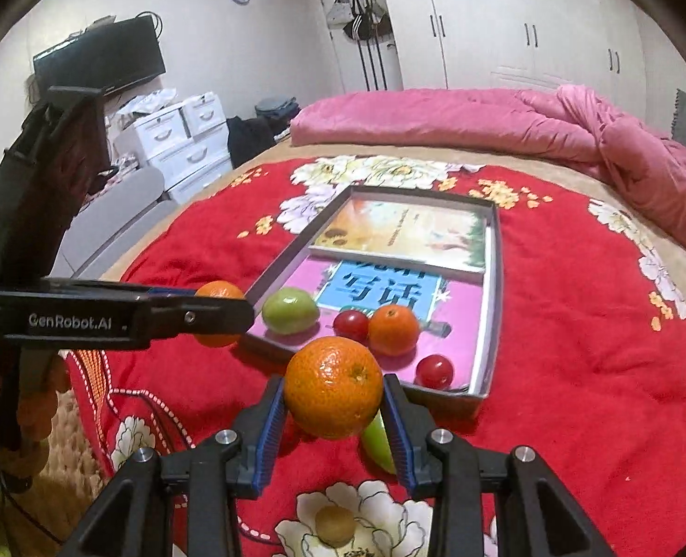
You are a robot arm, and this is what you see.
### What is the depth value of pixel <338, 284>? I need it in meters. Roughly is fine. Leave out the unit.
0.31

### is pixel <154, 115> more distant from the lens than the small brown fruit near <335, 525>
yes

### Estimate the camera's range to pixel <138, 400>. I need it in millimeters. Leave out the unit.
224

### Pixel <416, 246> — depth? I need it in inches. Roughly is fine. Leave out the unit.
13

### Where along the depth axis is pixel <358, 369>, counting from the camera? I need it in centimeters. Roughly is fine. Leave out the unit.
10

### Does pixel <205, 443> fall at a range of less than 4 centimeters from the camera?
no

